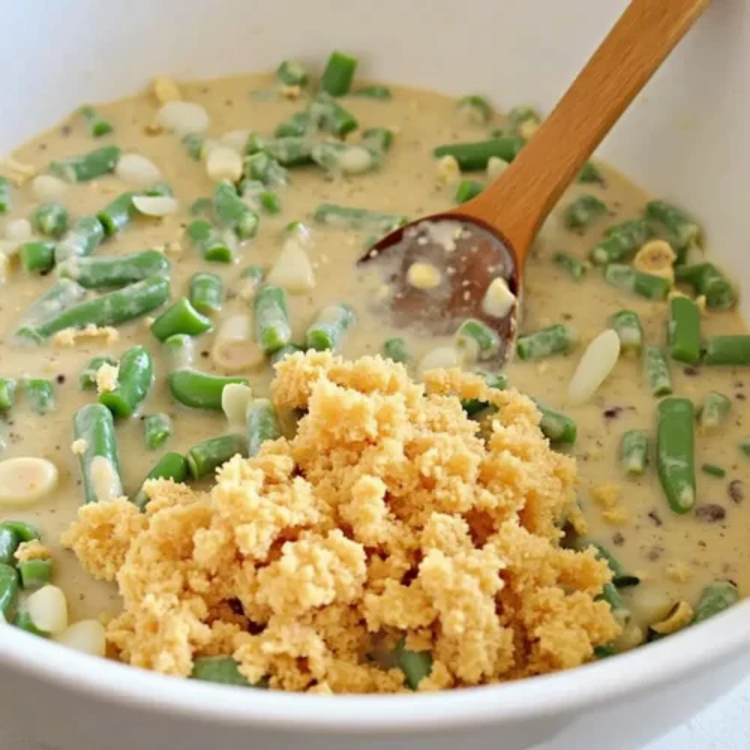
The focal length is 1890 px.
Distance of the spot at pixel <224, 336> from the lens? around 537 mm
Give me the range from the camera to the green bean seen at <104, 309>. around 539 mm
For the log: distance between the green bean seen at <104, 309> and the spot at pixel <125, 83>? around 119 mm
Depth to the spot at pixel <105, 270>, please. around 552 mm
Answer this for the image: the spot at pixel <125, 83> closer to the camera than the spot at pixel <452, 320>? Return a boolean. false
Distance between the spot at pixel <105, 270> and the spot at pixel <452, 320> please around 103 mm
